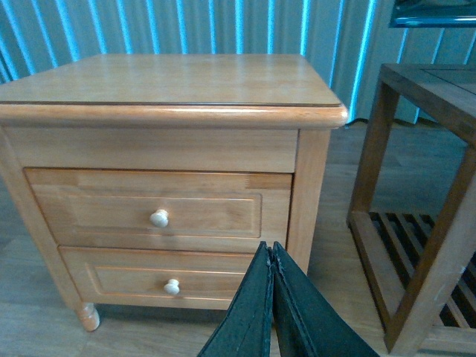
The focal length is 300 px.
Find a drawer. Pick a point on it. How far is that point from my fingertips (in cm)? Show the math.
Where the fingertips would meet: at (261, 248), depth ≈ 10.0 cm
Drawer: at (220, 212), depth ≈ 42.5 cm
Ahead = object depth - fingertip depth = 42.5 - 10.0 = 32.5 cm
Right of the fingertips ≈ -3.4 cm
Down from the fingertips ≈ 2.1 cm
Straight-line distance = √(ahead² + right² + down²) = √(32.5² + (-3.4)² + 2.1²) = 32.7 cm
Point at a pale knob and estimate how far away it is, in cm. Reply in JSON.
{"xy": [159, 219], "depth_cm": 41.6}
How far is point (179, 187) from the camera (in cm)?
40.6
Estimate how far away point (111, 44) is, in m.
1.496
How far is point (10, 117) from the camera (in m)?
0.353
